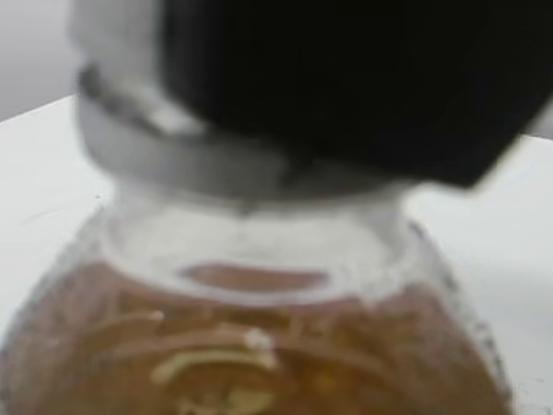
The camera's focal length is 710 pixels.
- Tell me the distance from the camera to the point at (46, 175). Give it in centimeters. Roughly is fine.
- 47 cm
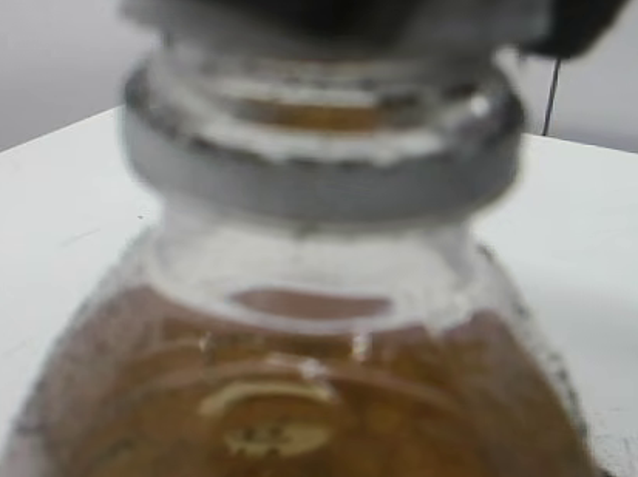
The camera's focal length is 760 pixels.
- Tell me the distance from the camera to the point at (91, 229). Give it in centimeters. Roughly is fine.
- 44 cm
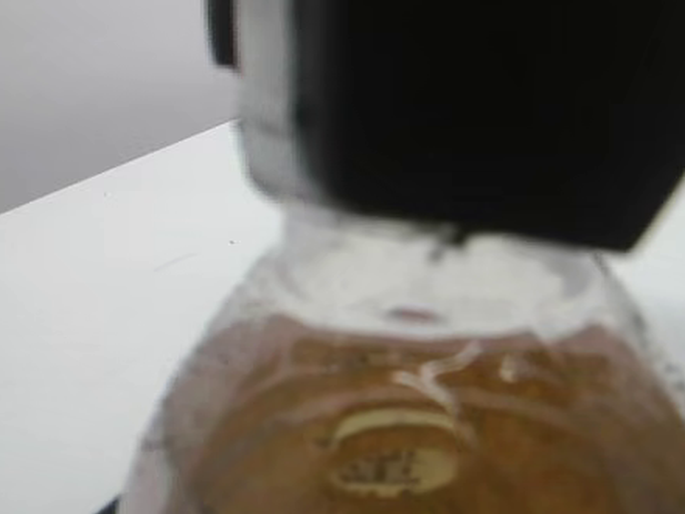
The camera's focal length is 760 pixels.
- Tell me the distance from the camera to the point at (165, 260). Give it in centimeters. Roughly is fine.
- 44 cm
